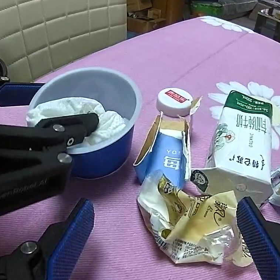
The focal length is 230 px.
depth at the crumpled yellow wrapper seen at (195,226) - 136 millimeters
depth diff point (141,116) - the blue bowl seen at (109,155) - 77 millimeters
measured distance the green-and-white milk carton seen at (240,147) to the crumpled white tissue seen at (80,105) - 123 millimeters
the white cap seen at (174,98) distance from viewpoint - 241 millimeters
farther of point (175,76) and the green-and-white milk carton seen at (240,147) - Point (175,76)
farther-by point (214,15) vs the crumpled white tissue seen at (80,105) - 2132 millimeters
